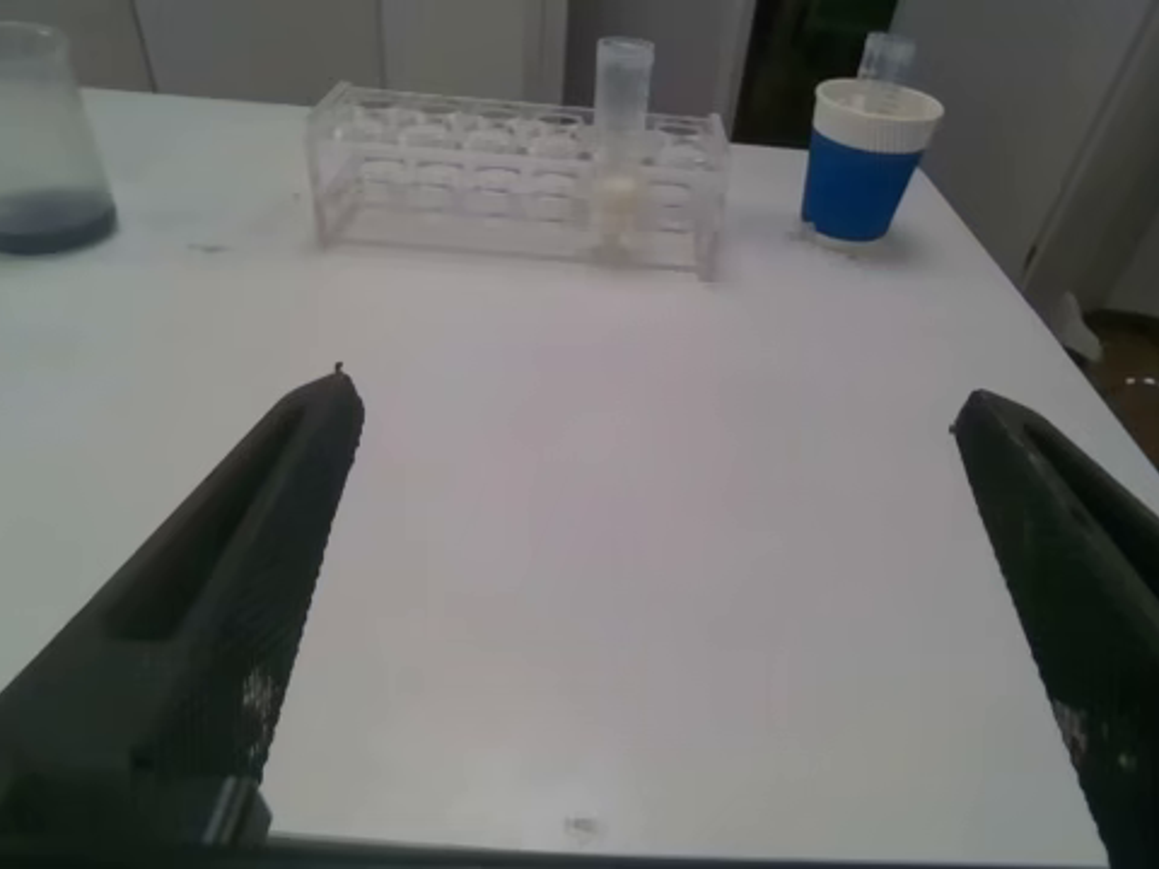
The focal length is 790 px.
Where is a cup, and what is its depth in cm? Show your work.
Position in the image: (875, 117)
Endpoints: (861, 243), (882, 83)
Apparent size = √((882 - 861)² + (243 - 83)²) = 161 px
True size ≈ 9.9 cm
Depth = focal length × true size / apparent size = 790 × 9.9 / 161 = 48.6 cm
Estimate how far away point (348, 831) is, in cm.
21.6
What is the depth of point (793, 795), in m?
0.234
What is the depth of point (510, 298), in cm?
43.8
